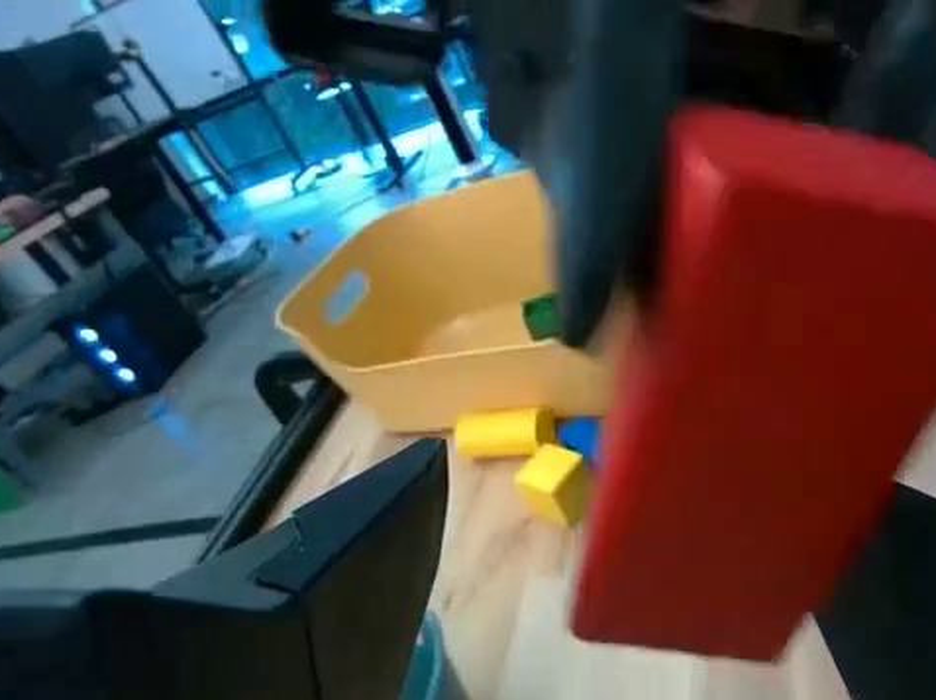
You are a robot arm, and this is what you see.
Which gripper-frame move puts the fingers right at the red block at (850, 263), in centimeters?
right 1.5, up 4.5, back 4.4
